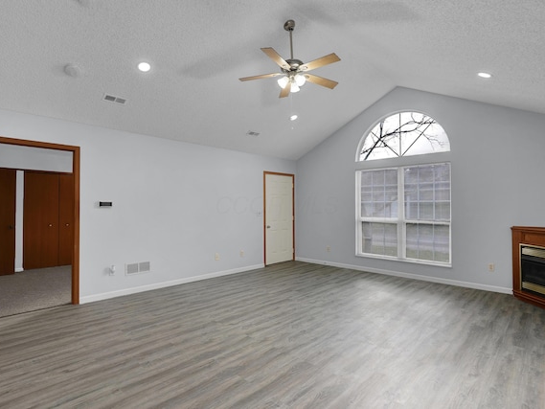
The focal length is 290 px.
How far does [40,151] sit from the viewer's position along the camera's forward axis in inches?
263

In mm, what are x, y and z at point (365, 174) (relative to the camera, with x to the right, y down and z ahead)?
(2013, -644, 6329)

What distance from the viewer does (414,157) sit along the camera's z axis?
5.53 meters

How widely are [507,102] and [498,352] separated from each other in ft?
11.4

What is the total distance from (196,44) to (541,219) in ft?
17.4

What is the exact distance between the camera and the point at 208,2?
2933 mm

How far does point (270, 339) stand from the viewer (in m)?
3.04

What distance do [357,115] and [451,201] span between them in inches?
101

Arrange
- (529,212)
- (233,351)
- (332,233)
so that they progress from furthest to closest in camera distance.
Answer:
1. (332,233)
2. (529,212)
3. (233,351)

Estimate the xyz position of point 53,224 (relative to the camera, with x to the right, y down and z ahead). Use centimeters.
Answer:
(-509, 46, 692)

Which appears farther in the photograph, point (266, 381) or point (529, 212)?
point (529, 212)

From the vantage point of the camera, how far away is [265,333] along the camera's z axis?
3.18 m

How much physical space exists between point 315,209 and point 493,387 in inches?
200

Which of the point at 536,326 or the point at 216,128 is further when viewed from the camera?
the point at 216,128

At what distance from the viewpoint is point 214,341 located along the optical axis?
9.88ft

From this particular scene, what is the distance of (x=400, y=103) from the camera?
5649 mm

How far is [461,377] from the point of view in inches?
91.1

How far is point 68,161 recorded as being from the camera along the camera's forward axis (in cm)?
713

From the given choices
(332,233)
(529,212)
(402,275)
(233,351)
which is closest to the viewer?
(233,351)

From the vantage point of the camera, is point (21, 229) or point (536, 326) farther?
point (21, 229)

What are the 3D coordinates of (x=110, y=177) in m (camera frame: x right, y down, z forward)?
(-2.47, -0.41, 4.53)

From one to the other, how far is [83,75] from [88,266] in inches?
102

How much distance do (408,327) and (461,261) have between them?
2.38m
